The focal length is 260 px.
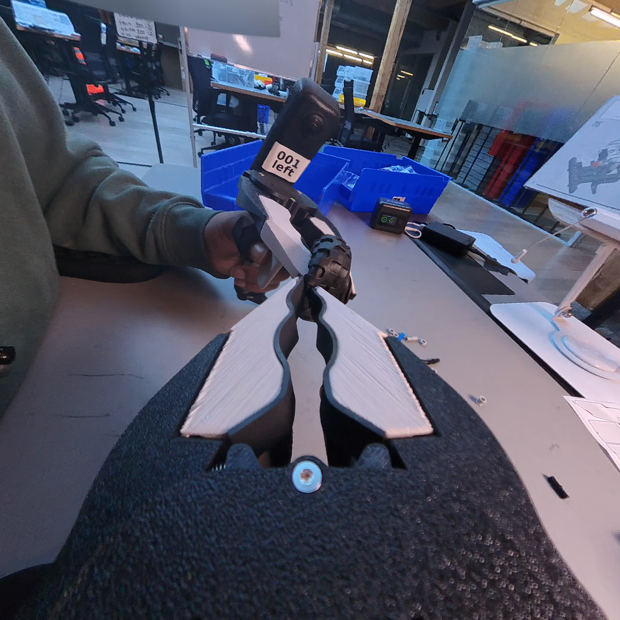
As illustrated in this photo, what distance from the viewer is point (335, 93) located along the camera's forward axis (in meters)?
4.725

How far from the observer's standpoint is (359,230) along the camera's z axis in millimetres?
571

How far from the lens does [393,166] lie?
77.7 centimetres

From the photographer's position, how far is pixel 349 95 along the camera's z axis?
117.20 inches

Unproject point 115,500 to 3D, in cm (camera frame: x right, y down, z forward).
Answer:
(-3.9, 3.8, 5.2)

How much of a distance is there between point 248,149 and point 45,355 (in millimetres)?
499

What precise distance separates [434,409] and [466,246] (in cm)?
58.1

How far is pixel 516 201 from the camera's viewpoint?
3.938 m

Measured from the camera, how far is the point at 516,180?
12.870ft

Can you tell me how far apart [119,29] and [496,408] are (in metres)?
2.672

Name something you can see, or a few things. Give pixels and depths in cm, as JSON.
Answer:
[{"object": "black power adapter", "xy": [448, 238], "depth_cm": 56.1}, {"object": "grey tabletop", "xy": [419, 302], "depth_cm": 40.1}]

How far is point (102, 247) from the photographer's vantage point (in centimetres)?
31.1

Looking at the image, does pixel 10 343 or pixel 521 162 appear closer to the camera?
pixel 10 343

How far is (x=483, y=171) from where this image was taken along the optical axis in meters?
4.434

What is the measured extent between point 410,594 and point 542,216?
5004mm

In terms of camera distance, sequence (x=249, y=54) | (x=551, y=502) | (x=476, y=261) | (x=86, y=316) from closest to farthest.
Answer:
(x=551, y=502), (x=86, y=316), (x=476, y=261), (x=249, y=54)

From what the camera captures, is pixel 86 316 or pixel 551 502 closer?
pixel 551 502

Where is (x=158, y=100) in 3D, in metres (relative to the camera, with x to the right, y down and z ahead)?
(-2.788, -3.836, 4.773)
